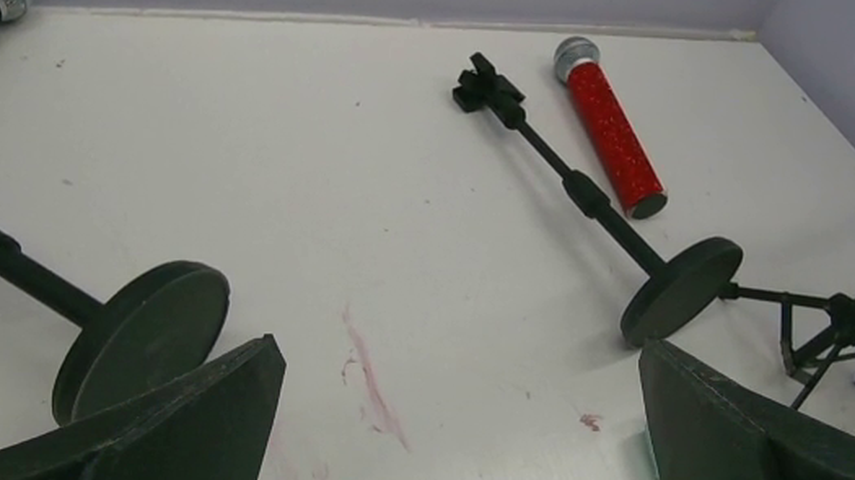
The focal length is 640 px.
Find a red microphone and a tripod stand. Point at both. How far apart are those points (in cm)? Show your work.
Red microphone: pixel (639, 187), depth ≈ 59.2 cm
Tripod stand: pixel (852, 326), depth ≈ 47.5 cm
Offset across the image ≈ 17.9 cm
Depth offset = 59.2 − 47.5 = 11.7 cm
Total distance = √(offset across the image² + depth offset²) = √(17.9² + 11.7²) = 21.4 cm
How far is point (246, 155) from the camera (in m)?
0.513
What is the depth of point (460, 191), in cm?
56.2
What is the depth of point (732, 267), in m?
0.492
